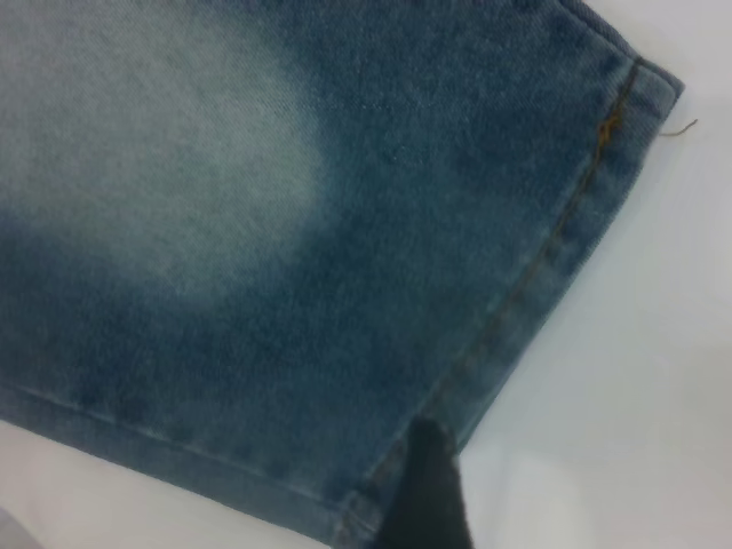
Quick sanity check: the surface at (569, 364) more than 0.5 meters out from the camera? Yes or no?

No

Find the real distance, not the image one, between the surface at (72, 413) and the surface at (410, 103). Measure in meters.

0.157 meters

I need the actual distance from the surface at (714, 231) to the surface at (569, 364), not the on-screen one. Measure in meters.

0.060 meters

